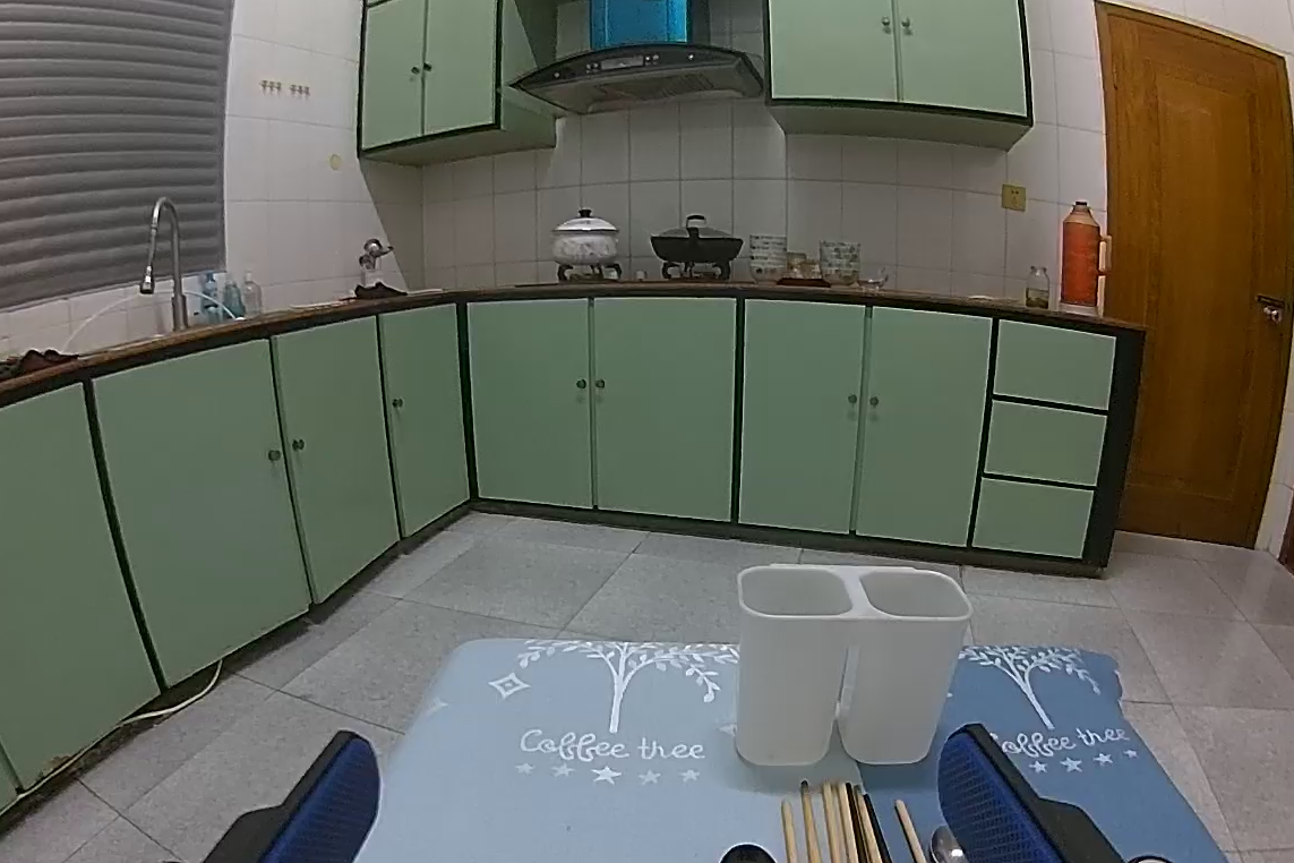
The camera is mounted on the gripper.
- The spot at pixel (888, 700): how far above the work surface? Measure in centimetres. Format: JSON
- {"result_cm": 5.7}
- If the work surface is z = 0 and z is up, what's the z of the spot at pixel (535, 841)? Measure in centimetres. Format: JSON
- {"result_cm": 0.0}
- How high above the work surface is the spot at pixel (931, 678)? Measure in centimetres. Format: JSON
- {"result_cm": 7.4}
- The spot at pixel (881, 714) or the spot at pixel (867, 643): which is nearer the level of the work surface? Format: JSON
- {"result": "spot at pixel (881, 714)"}
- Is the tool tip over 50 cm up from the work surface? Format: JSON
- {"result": false}
